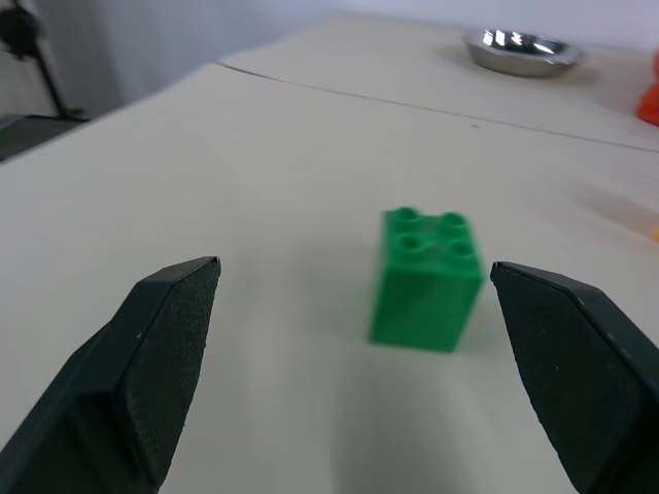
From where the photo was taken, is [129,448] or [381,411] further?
[381,411]

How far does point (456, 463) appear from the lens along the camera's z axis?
111mm

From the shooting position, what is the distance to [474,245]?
13.1 centimetres

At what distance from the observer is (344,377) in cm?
13.2

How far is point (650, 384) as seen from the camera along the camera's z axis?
0.188ft

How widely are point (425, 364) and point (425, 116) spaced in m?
0.236

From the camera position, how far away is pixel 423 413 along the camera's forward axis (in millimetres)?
123

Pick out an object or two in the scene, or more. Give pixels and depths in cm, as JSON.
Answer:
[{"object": "green cube", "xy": [424, 276], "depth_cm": 12.7}]

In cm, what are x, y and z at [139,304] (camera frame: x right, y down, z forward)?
(-3.3, 1.0, 7.0)

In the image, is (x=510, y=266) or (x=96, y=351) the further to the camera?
(x=510, y=266)

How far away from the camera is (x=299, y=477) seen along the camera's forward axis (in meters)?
0.105

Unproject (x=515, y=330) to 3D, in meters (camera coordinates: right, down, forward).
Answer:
(0.042, 0.019, 0.092)

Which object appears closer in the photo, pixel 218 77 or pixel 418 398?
pixel 418 398

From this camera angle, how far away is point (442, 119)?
318 millimetres

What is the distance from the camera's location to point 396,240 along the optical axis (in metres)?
0.135

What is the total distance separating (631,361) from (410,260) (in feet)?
0.240

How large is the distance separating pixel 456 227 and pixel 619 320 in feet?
0.236
